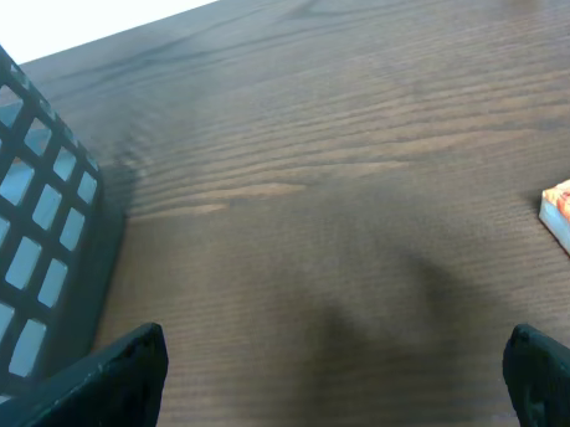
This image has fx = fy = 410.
What's the forward offset of the grey basket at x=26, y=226 from the fingertips along the tool axis?

The grey basket: 11.2 centimeters.

lateral offset of the grey basket from the gripper fingers?

About 15.9 centimeters to the left.

